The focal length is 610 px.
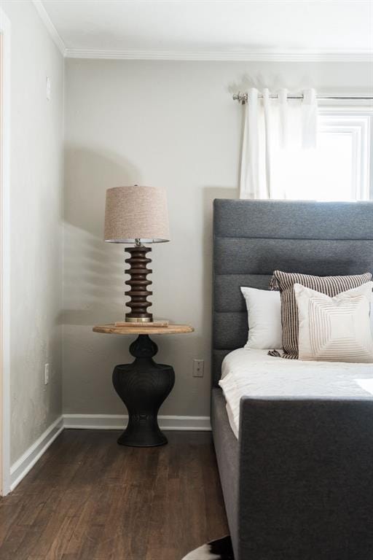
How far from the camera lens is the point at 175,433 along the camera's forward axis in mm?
4016

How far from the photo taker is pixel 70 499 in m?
2.75

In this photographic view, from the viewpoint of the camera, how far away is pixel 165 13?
11.5 ft

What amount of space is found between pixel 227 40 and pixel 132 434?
8.37 ft

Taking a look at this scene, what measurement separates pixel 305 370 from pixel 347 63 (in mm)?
2426

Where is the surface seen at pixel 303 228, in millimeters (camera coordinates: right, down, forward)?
(744, -327, 3857)

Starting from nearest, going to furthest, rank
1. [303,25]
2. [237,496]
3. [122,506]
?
1. [237,496]
2. [122,506]
3. [303,25]

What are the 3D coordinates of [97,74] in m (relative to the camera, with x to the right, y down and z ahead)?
(-0.60, -1.39, 4.11)

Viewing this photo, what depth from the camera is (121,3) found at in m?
3.36

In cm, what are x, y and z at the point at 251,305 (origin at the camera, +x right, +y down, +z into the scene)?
(40, 16, 368)

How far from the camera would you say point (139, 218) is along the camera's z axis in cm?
357

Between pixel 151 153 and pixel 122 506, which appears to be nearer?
pixel 122 506

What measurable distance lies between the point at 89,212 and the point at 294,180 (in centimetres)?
139

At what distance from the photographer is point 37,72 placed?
3.39 m

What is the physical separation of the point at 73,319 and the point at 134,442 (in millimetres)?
957

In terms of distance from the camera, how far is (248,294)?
373cm

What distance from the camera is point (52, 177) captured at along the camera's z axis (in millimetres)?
3771

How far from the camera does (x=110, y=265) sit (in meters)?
4.10

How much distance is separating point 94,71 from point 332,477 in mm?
3232

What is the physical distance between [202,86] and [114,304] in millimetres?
1594

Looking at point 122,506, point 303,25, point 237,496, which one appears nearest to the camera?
point 237,496

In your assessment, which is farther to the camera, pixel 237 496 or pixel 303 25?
pixel 303 25

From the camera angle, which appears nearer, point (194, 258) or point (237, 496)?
point (237, 496)
